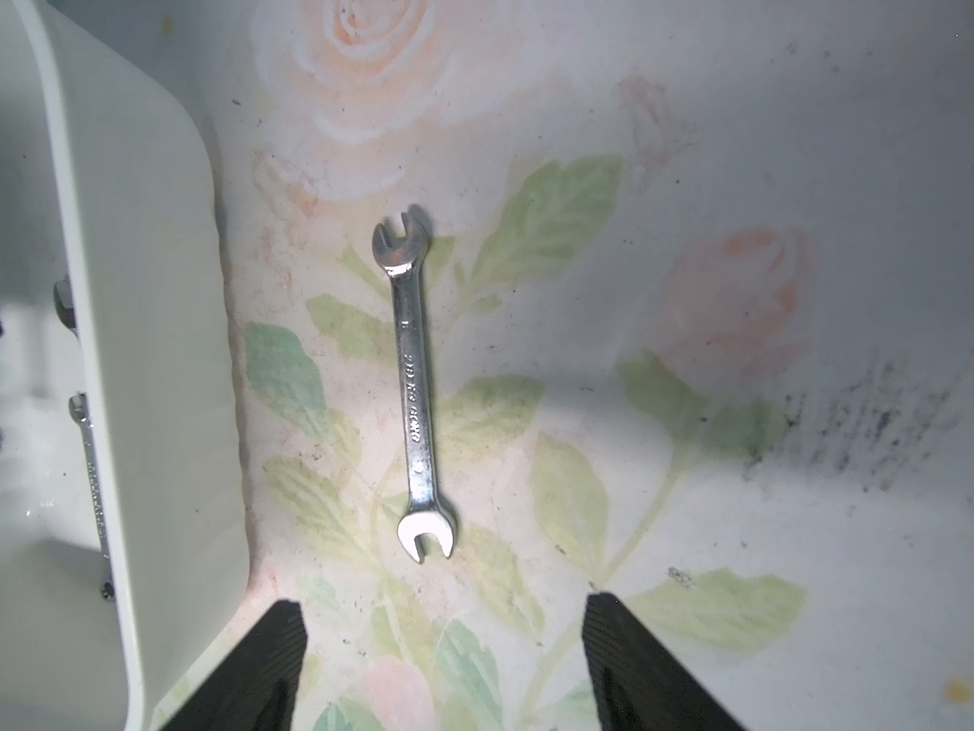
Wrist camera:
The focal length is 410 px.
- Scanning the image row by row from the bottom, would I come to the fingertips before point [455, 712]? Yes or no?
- No.
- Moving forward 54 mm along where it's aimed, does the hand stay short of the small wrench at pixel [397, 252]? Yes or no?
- yes
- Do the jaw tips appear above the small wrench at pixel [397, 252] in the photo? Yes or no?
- No.
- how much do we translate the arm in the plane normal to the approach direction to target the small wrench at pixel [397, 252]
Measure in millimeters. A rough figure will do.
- Slide 13 mm to the left and 58 mm up.
